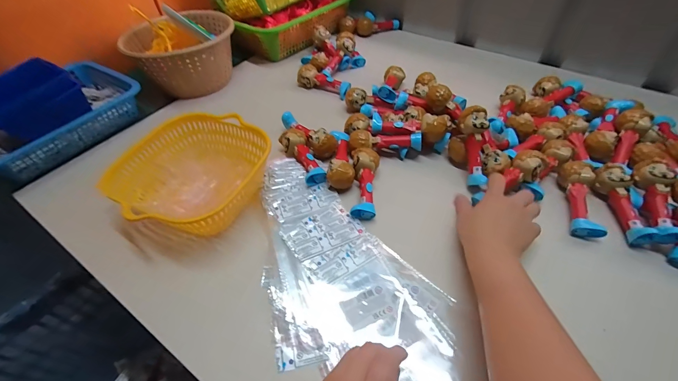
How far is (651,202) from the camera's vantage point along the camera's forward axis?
429 millimetres

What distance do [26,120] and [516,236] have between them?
30.35 inches

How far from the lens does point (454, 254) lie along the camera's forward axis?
0.426m

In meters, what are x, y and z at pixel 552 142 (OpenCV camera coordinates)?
(0.355, -0.080, 0.509)

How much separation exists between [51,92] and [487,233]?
0.718 m

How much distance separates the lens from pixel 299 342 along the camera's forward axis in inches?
13.69

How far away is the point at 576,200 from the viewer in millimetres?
446

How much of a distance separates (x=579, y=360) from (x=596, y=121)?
505 millimetres

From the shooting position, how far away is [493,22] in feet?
2.533

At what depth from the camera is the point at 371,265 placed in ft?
1.315

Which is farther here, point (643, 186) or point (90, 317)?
point (90, 317)

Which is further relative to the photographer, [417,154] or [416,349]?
[417,154]

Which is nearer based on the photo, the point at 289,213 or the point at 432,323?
the point at 432,323

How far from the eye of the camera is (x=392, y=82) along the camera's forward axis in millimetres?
645

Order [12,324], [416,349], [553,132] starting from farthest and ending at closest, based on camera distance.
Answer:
[12,324] → [553,132] → [416,349]

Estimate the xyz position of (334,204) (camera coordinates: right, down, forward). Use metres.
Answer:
(-0.007, 0.021, 0.469)

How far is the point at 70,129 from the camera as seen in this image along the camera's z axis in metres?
0.533

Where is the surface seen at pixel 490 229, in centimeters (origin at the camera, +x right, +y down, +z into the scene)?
(18.5, 4.8, 37.5)

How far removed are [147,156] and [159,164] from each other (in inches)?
0.81

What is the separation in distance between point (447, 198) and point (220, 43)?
1.828 ft

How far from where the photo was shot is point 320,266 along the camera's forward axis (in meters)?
0.400

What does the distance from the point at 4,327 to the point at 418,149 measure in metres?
0.968

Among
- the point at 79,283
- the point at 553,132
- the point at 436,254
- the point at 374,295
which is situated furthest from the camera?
the point at 79,283
